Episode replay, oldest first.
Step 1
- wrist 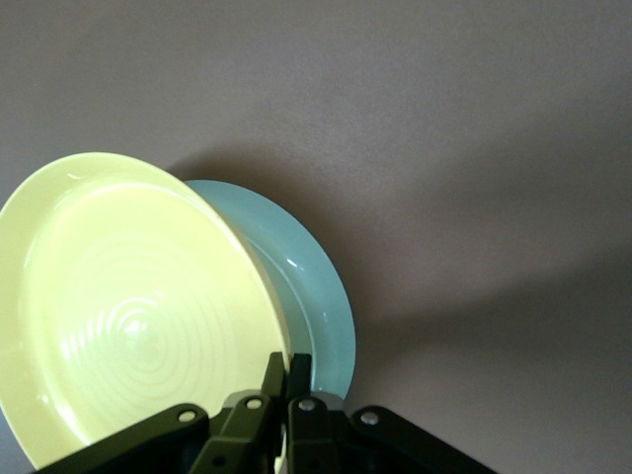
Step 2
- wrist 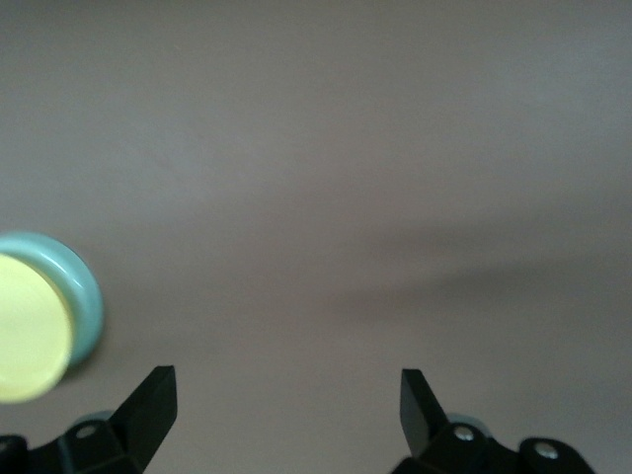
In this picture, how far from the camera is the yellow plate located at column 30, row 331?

around 41.6 cm

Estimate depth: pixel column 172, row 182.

around 45.1 cm

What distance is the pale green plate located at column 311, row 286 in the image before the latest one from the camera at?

around 20.3 cm

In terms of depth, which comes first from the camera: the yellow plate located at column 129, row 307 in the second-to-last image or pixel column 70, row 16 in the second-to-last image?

the yellow plate located at column 129, row 307 in the second-to-last image

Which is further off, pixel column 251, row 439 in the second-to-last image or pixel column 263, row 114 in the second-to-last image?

pixel column 263, row 114 in the second-to-last image

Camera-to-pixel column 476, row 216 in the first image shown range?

around 17.9 cm

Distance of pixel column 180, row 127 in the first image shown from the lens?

around 22.1 cm

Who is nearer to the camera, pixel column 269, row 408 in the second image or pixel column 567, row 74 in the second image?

pixel column 567, row 74 in the second image

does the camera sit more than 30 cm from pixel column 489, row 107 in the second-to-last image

no

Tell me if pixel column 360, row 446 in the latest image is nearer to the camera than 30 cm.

no

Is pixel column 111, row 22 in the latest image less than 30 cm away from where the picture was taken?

no

